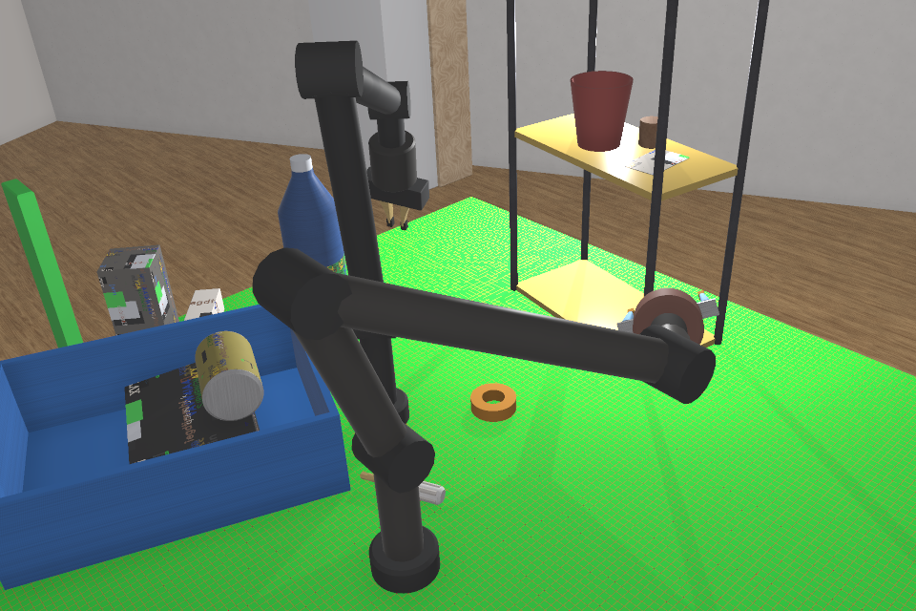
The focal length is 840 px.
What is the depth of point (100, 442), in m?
1.157
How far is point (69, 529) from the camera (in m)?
0.939
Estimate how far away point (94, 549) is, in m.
0.964
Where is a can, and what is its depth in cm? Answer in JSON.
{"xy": [228, 376], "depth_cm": 102.4}
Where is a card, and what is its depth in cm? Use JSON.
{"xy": [648, 161], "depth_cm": 118.1}
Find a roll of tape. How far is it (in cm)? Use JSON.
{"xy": [493, 410], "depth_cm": 115.4}
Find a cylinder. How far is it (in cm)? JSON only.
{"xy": [648, 132], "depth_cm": 121.3}
